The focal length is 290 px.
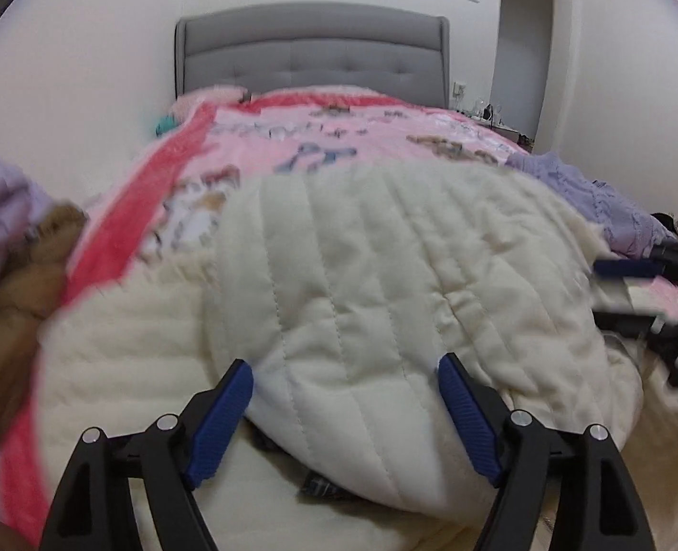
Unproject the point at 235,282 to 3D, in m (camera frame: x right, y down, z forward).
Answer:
(-0.047, 0.003, 0.128)

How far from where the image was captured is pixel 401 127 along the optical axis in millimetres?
783

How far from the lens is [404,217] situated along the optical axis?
150mm

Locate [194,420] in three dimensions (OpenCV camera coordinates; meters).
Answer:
(-0.041, 0.041, 0.069)

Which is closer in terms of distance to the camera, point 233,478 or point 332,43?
point 233,478

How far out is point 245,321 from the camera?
12.0 cm

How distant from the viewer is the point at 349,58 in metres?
1.26

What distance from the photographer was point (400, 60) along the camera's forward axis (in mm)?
1303

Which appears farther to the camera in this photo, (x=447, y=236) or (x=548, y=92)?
(x=548, y=92)

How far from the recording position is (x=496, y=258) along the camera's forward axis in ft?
0.44

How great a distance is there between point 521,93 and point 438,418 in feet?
11.41

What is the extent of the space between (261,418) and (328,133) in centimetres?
71.8

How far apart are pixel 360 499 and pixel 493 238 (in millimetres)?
141

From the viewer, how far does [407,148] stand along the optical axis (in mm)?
593

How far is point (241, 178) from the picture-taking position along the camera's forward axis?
0.42m

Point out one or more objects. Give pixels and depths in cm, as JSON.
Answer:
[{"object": "grey headboard", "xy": [313, 49], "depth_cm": 121.2}, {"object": "large cream quilted coat", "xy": [390, 274], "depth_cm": 13.0}, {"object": "pink cartoon-print blanket", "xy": [333, 135], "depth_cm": 66.2}]

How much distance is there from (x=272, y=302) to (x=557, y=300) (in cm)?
13.5

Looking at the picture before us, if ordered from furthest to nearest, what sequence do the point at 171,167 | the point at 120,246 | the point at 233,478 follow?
the point at 171,167, the point at 120,246, the point at 233,478
